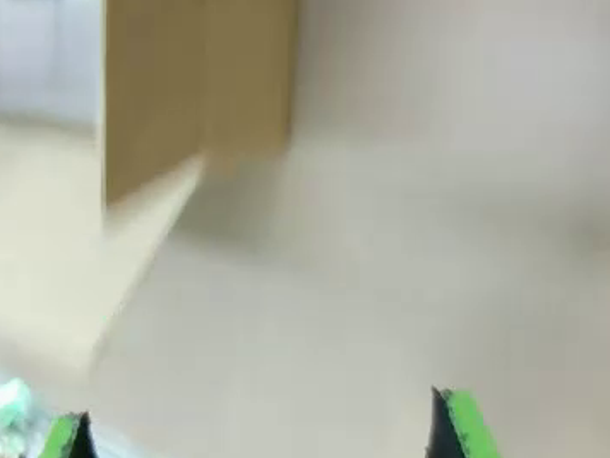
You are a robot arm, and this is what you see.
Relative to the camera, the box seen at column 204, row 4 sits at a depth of 11.8 in.
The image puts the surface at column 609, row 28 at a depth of 12.2 in.
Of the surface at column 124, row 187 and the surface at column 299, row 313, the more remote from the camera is the surface at column 299, row 313.
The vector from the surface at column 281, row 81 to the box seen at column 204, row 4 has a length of 4.1 in.
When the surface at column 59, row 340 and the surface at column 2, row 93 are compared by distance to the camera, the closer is the surface at column 59, row 340.
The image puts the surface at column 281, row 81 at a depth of 15.6 in.
